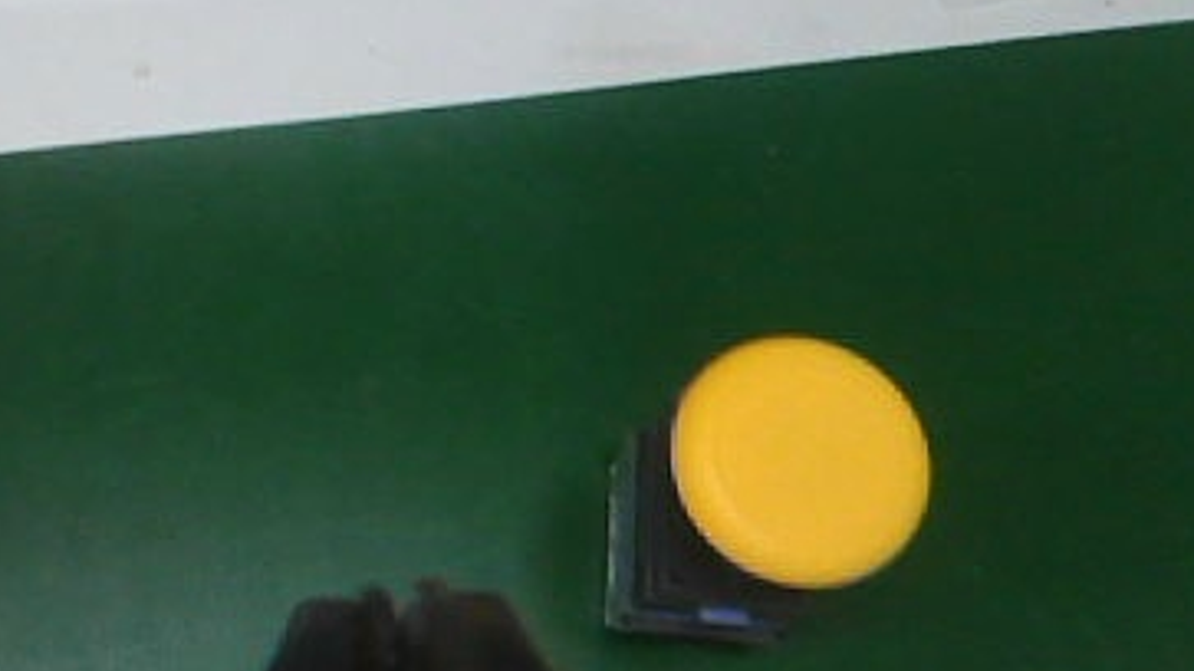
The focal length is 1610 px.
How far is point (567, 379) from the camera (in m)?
0.315
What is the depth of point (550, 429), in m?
0.311
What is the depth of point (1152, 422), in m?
0.320
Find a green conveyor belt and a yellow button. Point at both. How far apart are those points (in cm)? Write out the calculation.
Green conveyor belt: pixel (11, 439), depth ~ 30.3 cm
Yellow button: pixel (800, 448), depth ~ 24.9 cm
Gap across the image ~ 13.5 cm
Depth gap = 30.3 - 24.9 = 5.4 cm
Total distance = sqrt(gap across the image**2 + depth gap**2) = sqrt(13.5**2 + 5.4**2) = 14.5 cm
